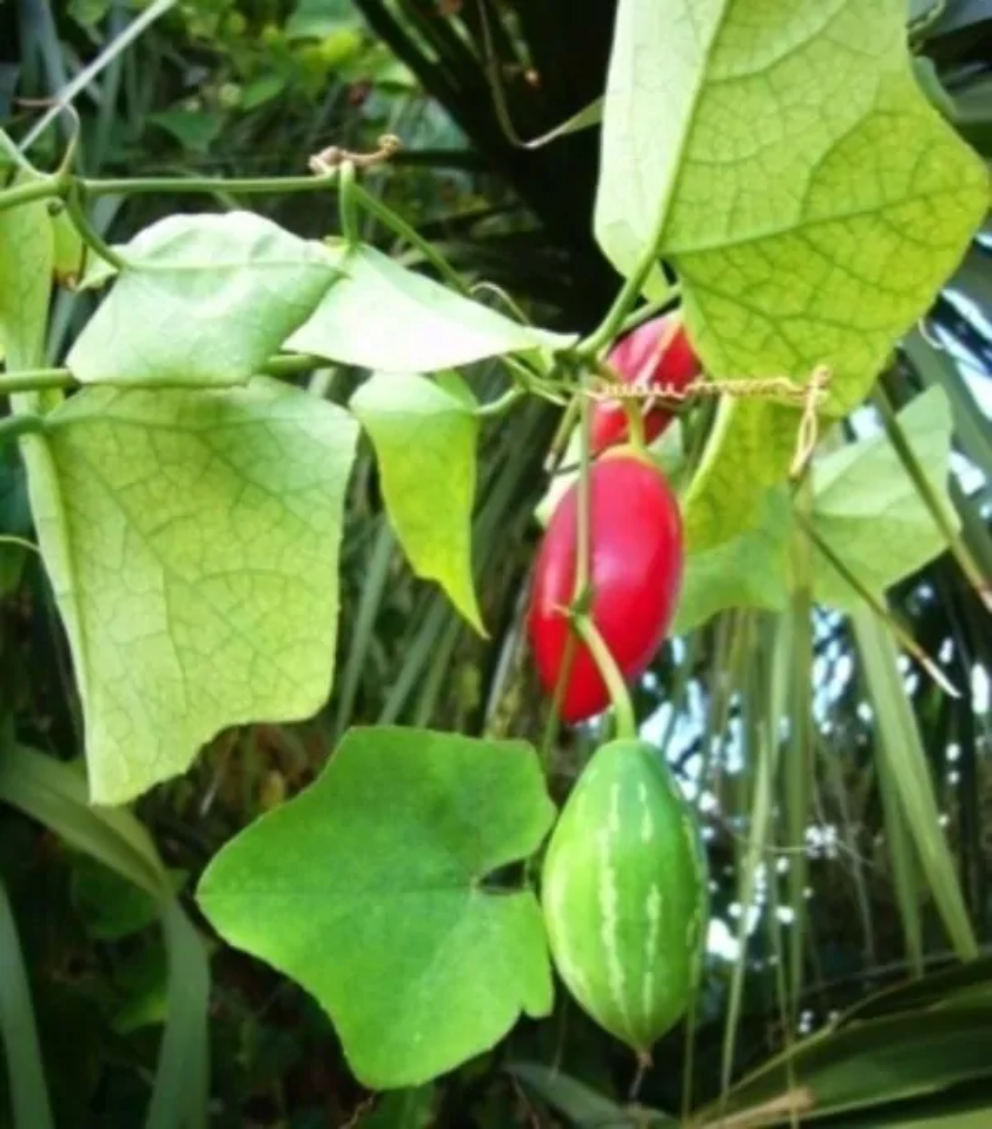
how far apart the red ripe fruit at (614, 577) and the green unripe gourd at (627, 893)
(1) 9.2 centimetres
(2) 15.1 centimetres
1
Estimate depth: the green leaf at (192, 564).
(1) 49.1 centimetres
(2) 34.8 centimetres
1
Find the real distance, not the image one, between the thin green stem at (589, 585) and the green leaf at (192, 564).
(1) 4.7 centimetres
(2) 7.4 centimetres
2
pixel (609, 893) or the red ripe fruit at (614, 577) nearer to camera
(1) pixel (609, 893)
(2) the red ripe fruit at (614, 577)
1
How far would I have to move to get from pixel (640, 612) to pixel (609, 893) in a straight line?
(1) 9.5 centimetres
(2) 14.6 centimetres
1
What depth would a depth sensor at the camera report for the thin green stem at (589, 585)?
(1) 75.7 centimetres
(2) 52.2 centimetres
2
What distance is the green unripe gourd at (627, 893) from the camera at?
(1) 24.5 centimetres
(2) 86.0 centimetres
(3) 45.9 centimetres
3
